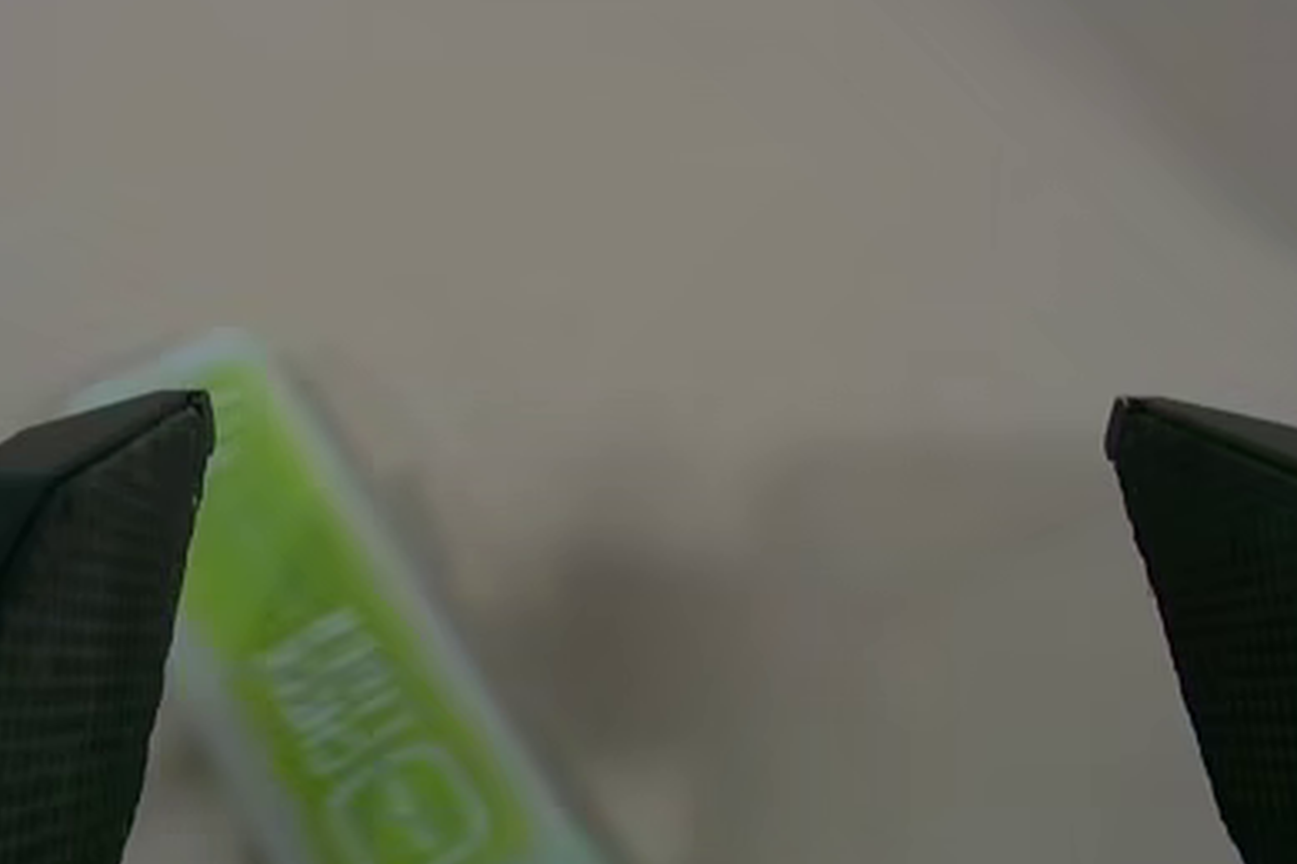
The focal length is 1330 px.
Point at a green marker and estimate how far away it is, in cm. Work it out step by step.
Position in the image: (405, 808)
Endpoints: (260, 856), (500, 713)
Size in the image = sqrt((500 - 260)^2 + (856 - 713)^2) = 279 px
True size: about 2.6 cm
Depth = focal length * true size / size in the image = 1330 * 2.6 / 279 = 12.4 cm
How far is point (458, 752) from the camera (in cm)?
12.7
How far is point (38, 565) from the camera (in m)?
0.071
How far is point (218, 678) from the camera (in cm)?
13.3
